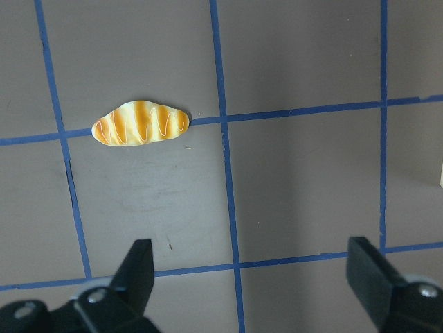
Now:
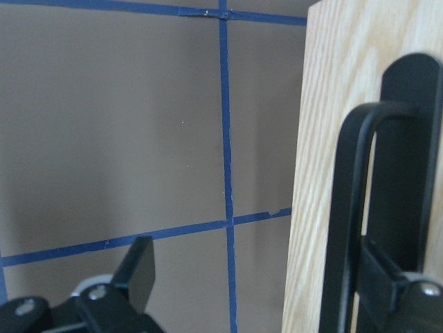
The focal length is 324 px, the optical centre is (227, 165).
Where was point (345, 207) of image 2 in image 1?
moved
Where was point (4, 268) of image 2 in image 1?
[228, 123]
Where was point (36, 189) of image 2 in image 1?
[248, 70]
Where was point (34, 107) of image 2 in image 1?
[249, 13]
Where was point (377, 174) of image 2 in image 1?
out of view
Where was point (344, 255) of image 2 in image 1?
moved
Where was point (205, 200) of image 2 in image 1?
[363, 84]
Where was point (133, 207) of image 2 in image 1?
[309, 86]
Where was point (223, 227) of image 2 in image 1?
[378, 107]
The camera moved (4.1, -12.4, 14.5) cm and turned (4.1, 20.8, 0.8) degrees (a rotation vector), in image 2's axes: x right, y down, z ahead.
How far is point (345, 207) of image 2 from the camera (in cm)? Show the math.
In image 1: it moved, so can't triangulate
Depth by eye ~ 13.2 cm
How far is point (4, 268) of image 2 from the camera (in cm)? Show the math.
In image 1: (228, 123)
Lens distortion: small
Corrected for the turn = (228, 123) rotated by (-4.1, -20.8, -0.8) degrees = (105, 145)
Shift in y = 145 - 268 = -123 px
Pixels from centre = 145 - 165 = -20 px
Depth = (focal length * move down - pixels from centre * move ahead) / shift = (324 * (-12.4) - (-20) * 14.5) / (-123) = (-4017.6 - (-290)) / (-123) = -3727.6 / (-123) = 30.3 cm
